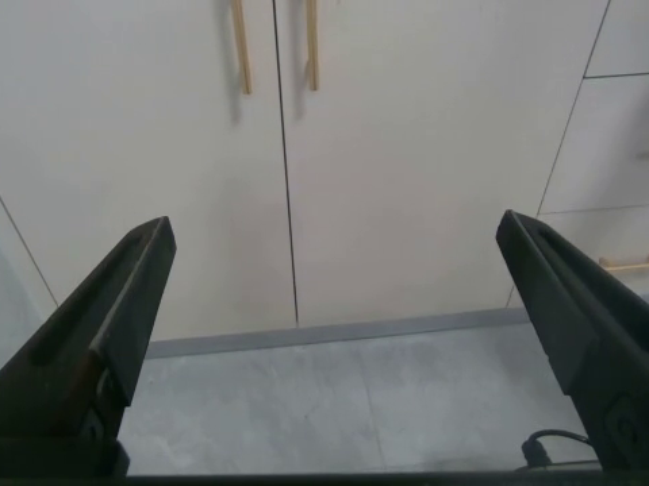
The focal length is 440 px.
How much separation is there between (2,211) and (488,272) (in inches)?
31.71

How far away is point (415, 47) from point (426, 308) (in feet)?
1.638

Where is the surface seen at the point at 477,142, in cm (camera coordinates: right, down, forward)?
(22.4, -14.8, 65.6)

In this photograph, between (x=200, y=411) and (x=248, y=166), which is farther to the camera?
(x=200, y=411)

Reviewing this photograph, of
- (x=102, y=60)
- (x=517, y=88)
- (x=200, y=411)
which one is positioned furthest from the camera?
(x=200, y=411)

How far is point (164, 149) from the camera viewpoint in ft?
1.919

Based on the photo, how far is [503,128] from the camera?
0.649 meters

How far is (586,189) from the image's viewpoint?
0.746 meters

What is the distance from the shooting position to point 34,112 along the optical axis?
1.722 ft

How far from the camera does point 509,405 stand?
863mm

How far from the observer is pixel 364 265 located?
2.556 feet

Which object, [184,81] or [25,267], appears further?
[25,267]

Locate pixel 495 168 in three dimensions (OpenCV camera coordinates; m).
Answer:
(0.262, -0.116, 0.688)

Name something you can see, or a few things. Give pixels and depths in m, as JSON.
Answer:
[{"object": "double doors", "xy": [279, 161], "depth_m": 0.626}, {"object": "floor", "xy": [321, 392], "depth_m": 0.877}]

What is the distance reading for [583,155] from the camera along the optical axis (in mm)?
701

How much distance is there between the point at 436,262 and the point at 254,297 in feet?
1.090

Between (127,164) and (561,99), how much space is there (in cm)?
61.4

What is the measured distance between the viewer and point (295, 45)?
0.534 metres
